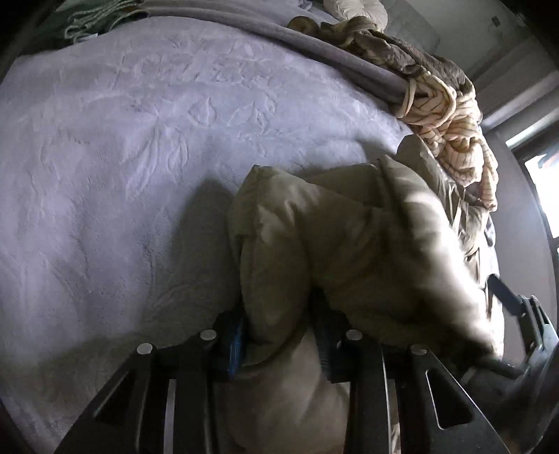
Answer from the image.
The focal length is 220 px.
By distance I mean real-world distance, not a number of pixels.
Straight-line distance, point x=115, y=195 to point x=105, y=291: six centimetres.
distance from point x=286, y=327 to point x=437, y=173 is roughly twenty-four centimetres
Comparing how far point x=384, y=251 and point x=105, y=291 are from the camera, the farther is point x=384, y=251.
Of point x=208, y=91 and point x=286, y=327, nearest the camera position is point x=286, y=327.
